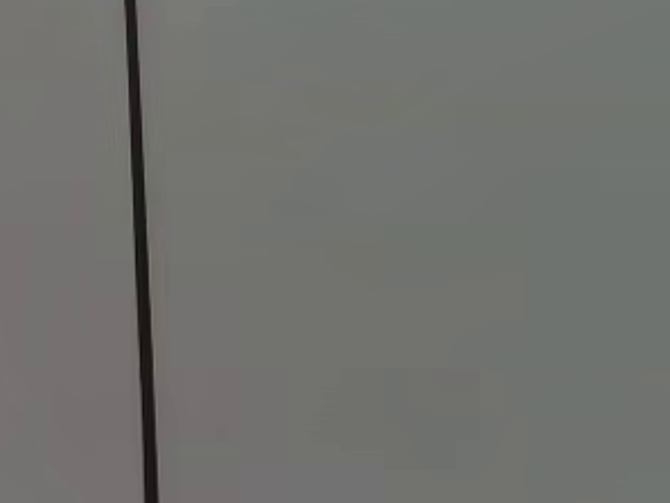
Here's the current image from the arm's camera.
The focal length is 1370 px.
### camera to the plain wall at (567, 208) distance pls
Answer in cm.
33.9 cm from the camera.

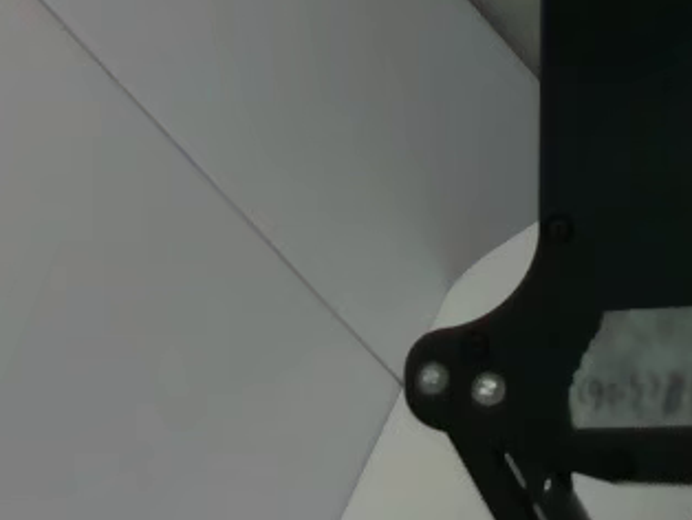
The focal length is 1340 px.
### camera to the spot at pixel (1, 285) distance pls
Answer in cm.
47.2 cm from the camera.

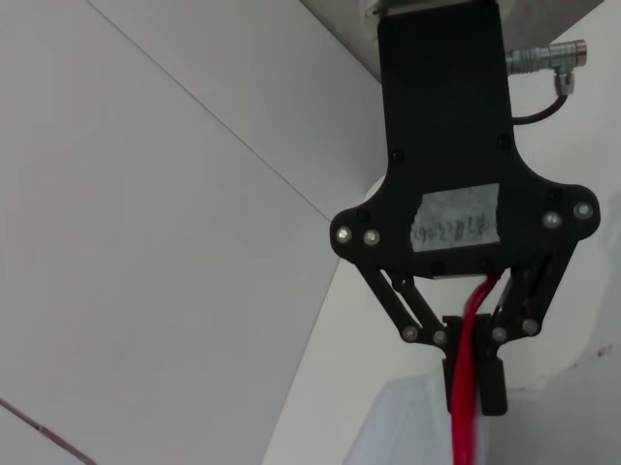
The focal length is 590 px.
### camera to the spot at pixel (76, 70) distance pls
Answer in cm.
46.8 cm from the camera.

